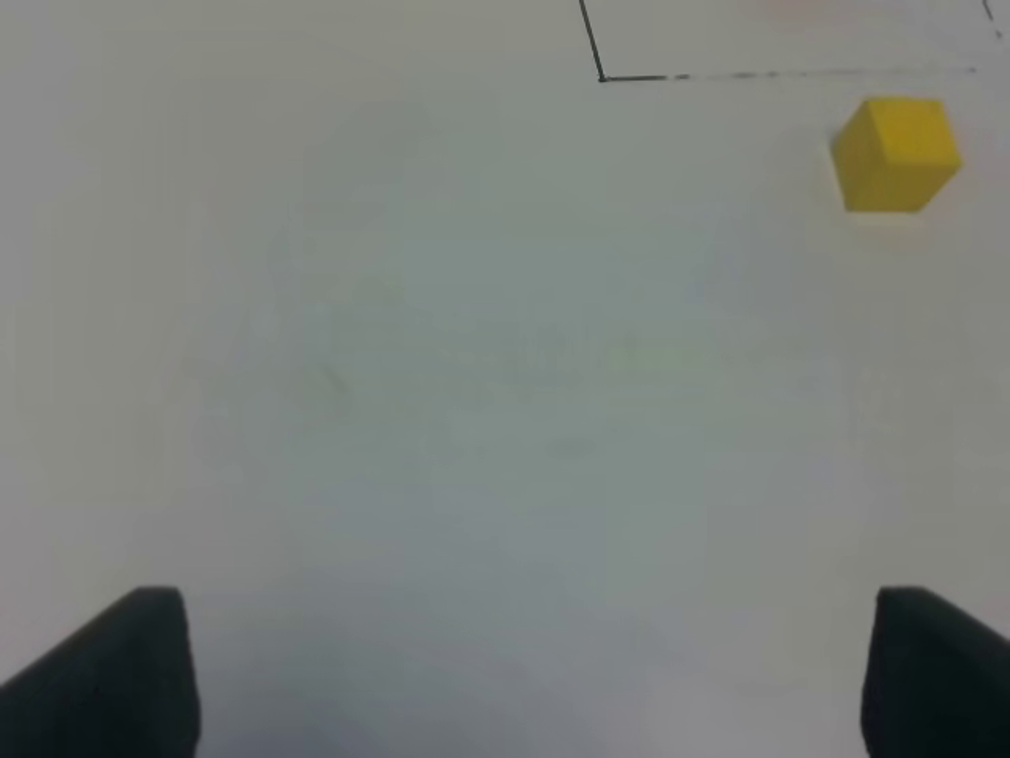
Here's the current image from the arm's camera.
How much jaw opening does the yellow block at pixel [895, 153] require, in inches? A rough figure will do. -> about 2 inches
